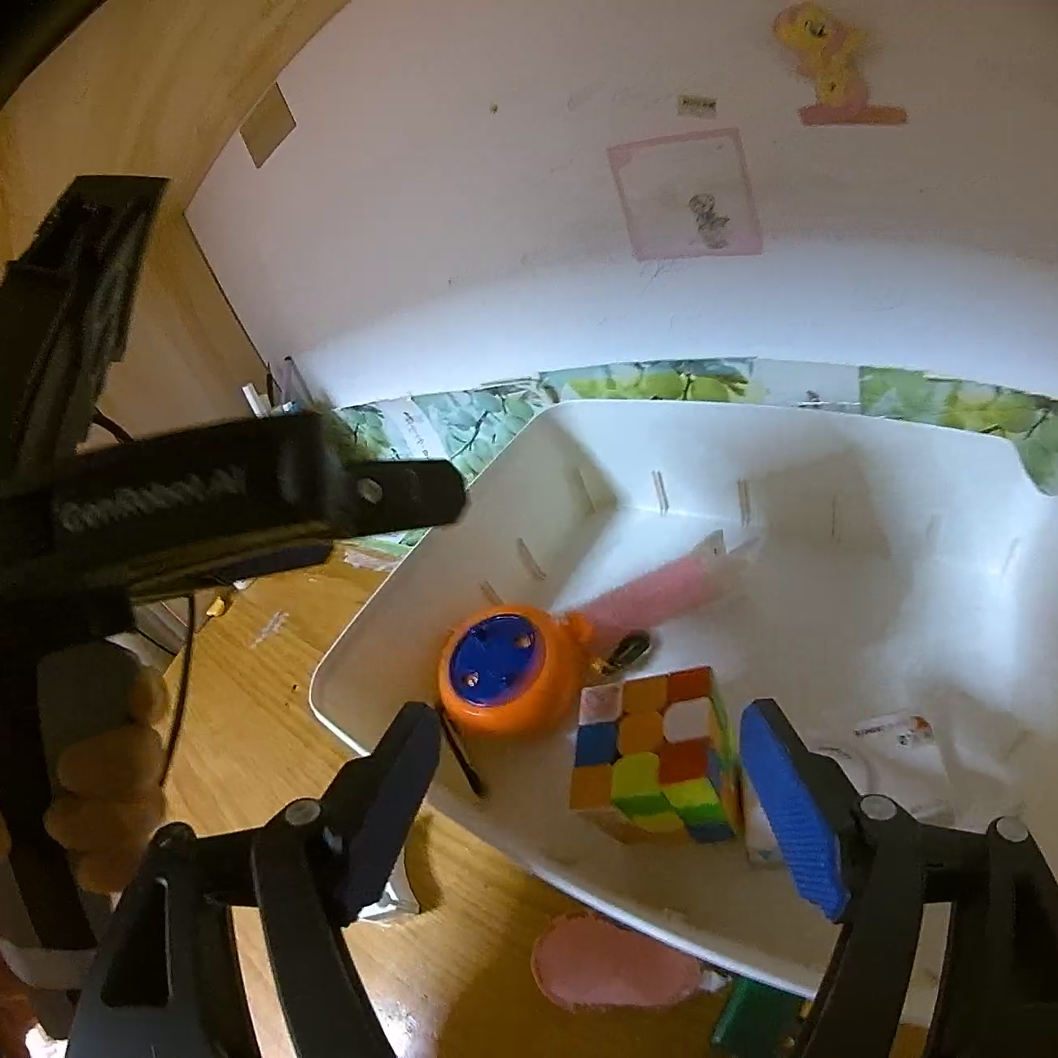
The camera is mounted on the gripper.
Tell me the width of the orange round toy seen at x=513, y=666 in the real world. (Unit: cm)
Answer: Best guess: 7.5 centimeters.
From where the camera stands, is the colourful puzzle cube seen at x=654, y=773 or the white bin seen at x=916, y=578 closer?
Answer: Should be the colourful puzzle cube.
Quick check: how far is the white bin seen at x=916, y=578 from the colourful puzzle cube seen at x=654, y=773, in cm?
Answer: I'd say 19.0 centimeters.
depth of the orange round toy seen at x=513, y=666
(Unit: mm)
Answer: Roughly 243 millimeters from the viewpoint.
